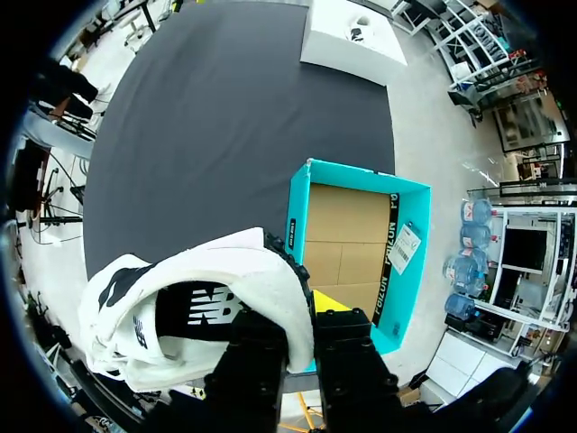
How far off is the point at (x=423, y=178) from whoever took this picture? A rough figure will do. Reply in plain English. 1.5 m or so.
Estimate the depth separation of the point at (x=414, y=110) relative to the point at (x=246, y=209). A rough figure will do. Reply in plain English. Roughly 1.1 m.
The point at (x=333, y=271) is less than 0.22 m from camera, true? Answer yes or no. No.
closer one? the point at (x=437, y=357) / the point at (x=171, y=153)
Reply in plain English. The point at (x=171, y=153).
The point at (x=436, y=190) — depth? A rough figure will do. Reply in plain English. Around 1.5 m.
